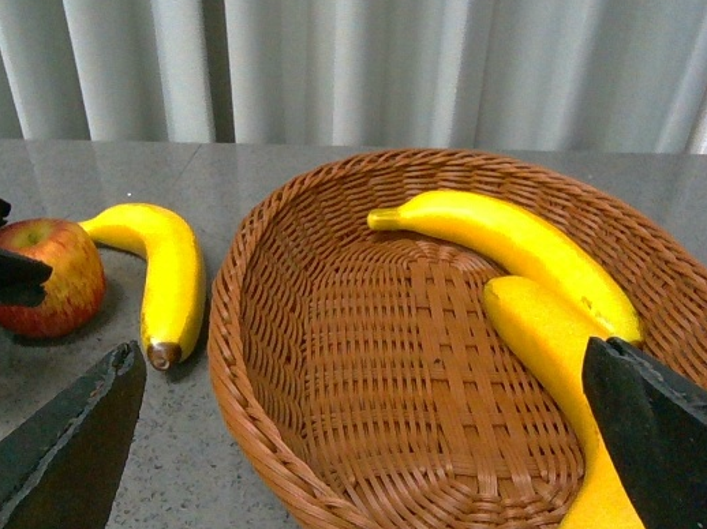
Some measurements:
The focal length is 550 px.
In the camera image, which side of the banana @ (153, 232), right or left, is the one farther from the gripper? Left.
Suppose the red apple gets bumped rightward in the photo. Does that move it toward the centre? Yes.
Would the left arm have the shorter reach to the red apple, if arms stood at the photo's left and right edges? Yes.
